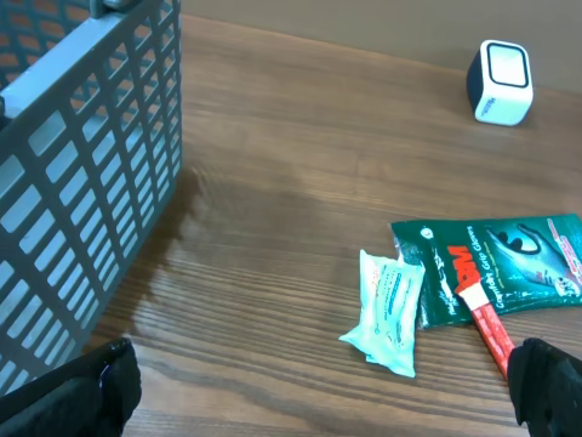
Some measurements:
Report the depth value at the spot at (478,248). Use a full sentence.

The camera depth at the spot at (478,248) is 0.473 m.

What depth does the camera see the spot at (177,45) at? Use a full sentence.

The camera sees the spot at (177,45) at a depth of 0.349 m.

Please compute the straight-line distance between the spot at (416,316) and the spot at (177,45). Use a full sentence.

The spot at (416,316) and the spot at (177,45) are 0.359 m apart.

Which sits closer to the camera, the spot at (51,362) or the spot at (416,316), in this frame? Use a full sentence.

Between the spot at (51,362) and the spot at (416,316), the one more in the foreground is the spot at (51,362).

Calculate the distance from the spot at (478,248) to the spot at (574,255). Use a full sentence.

Taking depth into account, the spot at (478,248) and the spot at (574,255) are 0.137 m apart.

how much deeper in the frame is the spot at (513,203) than the spot at (240,401)
Use a full sentence.

Measured from the camera, the spot at (513,203) sits behind the spot at (240,401) by 0.175 m.

Calculate the distance from the spot at (51,362) to the spot at (240,401). Use a full sentence.

The actual distance between the spot at (51,362) and the spot at (240,401) is close to 0.157 m.

Depth to the spot at (574,255), please. Use a full sentence.

The camera sees the spot at (574,255) at a depth of 0.480 m.

